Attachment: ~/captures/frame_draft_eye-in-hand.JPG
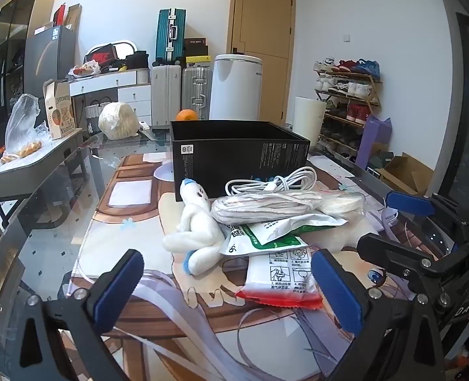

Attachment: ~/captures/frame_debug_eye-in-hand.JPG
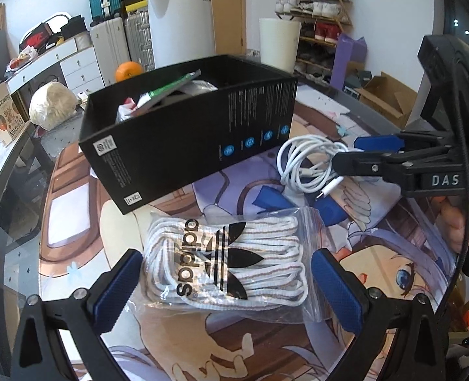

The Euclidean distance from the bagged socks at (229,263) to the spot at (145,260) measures 4.8 cm.
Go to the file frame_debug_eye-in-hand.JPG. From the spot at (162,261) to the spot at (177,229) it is 2.1 cm.
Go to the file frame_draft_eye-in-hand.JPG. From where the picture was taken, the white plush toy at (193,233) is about 14.3 cm away.
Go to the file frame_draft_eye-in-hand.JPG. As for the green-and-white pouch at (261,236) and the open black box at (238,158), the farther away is the open black box.
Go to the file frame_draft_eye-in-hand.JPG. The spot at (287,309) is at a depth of 12.3 cm.
